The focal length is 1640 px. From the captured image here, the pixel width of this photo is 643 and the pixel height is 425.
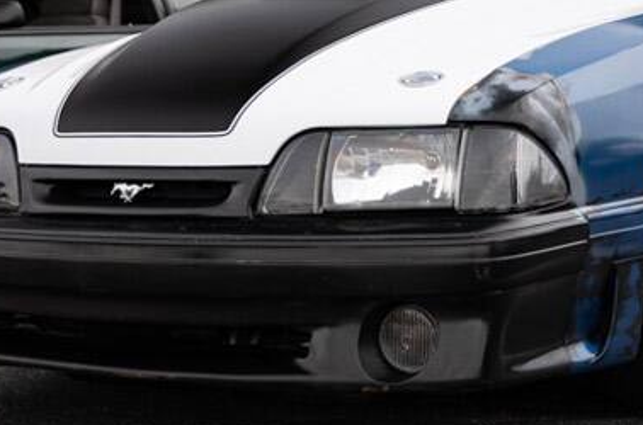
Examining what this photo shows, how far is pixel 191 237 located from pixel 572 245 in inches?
30.7

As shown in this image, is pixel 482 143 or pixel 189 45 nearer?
pixel 482 143

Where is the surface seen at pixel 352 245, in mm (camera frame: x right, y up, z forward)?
(62, -65, 3227)

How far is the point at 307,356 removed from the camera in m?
3.35

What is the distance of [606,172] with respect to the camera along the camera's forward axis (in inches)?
138

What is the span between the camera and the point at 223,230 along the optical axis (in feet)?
11.0

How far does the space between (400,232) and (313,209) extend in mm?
199

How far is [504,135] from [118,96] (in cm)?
92

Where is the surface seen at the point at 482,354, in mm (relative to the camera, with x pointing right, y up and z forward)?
(321, -283, 3281)

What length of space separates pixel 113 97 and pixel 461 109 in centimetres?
84

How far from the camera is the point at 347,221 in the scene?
332cm

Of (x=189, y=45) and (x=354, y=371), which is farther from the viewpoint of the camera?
(x=189, y=45)

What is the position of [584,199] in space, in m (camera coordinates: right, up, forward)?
(0.55, 0.03, 3.44)

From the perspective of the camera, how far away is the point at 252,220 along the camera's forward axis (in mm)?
3361

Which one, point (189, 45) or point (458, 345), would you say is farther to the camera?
point (189, 45)

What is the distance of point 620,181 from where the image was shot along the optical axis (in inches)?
140

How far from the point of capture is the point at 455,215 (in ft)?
10.8

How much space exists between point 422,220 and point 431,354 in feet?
0.89

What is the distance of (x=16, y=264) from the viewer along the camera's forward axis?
11.5 feet

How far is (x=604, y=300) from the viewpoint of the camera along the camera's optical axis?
3.55m

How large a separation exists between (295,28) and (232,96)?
378mm
